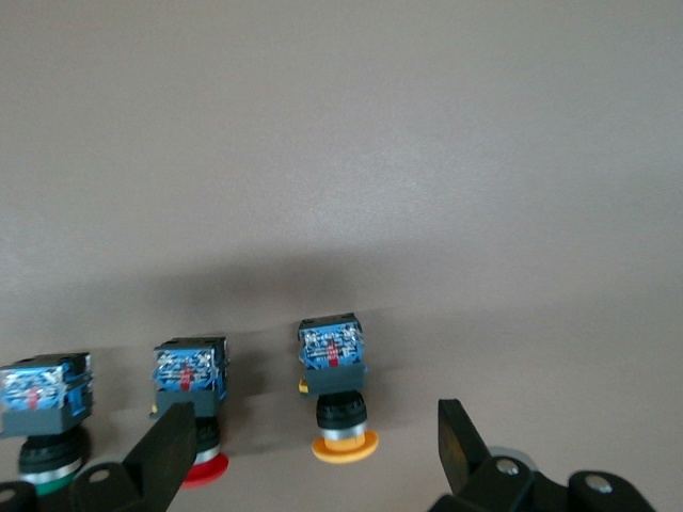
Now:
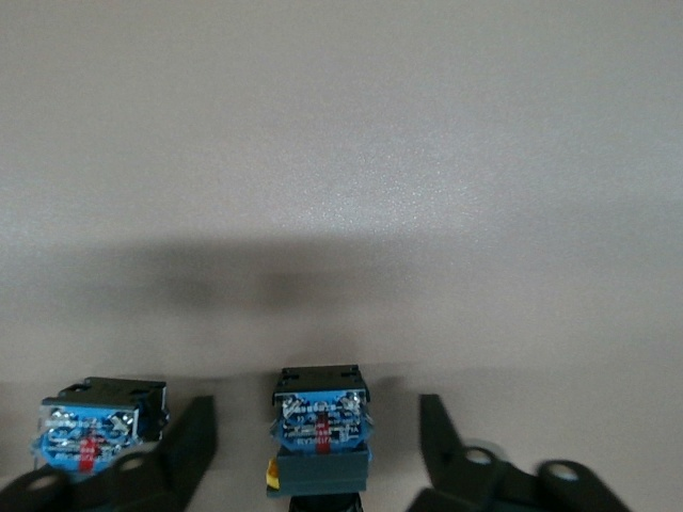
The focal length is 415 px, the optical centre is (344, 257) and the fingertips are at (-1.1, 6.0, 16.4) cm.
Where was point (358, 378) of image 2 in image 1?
[353, 318]
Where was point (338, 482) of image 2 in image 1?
[346, 383]
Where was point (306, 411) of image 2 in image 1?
[320, 339]
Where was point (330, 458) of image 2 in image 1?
[339, 369]
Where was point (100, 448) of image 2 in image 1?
[193, 375]
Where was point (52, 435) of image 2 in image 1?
[162, 369]
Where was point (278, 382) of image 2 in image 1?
[300, 325]
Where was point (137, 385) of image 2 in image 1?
[208, 339]
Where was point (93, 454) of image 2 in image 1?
[189, 379]
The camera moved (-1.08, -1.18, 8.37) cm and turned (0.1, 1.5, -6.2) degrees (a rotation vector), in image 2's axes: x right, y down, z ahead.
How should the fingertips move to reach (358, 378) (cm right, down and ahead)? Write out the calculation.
Match in image 1: (353, 318)
Lens distortion: small
With the camera's turn undone = (353, 318) rotated by (-0.1, -1.5, 6.2) degrees = (335, 319)
Disparity in y = 319 - 378 = -59 px
Pixels from centre = 319 - 257 = 62 px
Depth = (focal length * move down - pixels from centre * move ahead) / disparity = (415 * (-1.18) - 62 * 8.37) / (-59) = (-489.7 - 518.94) / (-59) = -1008.64 / (-59) = 17.1 cm
Right of the camera = (x - centre x) * depth / focal length = (358 - 344) * 17.1 / 415 = 0.6 cm
Down from the camera = (y - centre y) * depth / focal length = (378 - 257) * 17.1 / 415 = 5.0 cm
From the fingertips = (right, down, depth) - fingertips = (0.6, 5.0, 17.1) - (-1.1, 6.0, 16.4) = (1.7, -1.0, 0.7) cm
Between the fingers? maybe
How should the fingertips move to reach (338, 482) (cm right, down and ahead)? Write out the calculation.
Match in image 1: (346, 383)
Lens distortion: small
With the camera's turn undone = (346, 383) rotated by (-0.1, -1.5, 6.2) degrees = (321, 383)
Disparity in y = 383 - 482 = -99 px
Pixels from centre = 383 - 257 = 126 px
Depth = (focal length * move down - pixels from centre * move ahead) / disparity = (415 * (-1.18) - 126 * 8.37) / (-99) = (-489.7 - 1054.62) / (-99) = -1544.32 / (-99) = 15.6 cm
Right of the camera = (x - centre x) * depth / focal length = (338 - 344) * 15.6 / 415 = -0.2 cm
Down from the camera = (y - centre y) * depth / focal length = (482 - 257) * 15.6 / 415 = 8.5 cm
From the fingertips = (right, down, depth) - fingertips = (-0.2, 8.5, 15.6) - (-1.1, 6.0, 16.4) = (0.9, 2.5, -0.8) cm
Between the fingers? no
